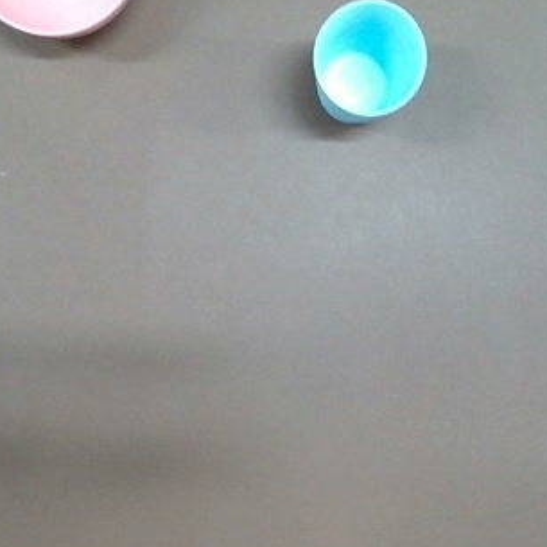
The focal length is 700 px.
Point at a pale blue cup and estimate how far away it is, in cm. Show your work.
Location: (372, 56)
Opposite edges: (355, 1), (383, 115)
Size in the image = sqrt((383 - 355)^2 + (115 - 1)^2) = 117 px
Real size ≈ 8.6 cm
Distance from the camera = focal length * real size / size in the image = 700 * 8.6 / 117 = 51.5 cm
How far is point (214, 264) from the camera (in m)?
0.584
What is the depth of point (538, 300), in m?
0.582
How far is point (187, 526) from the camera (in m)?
0.618
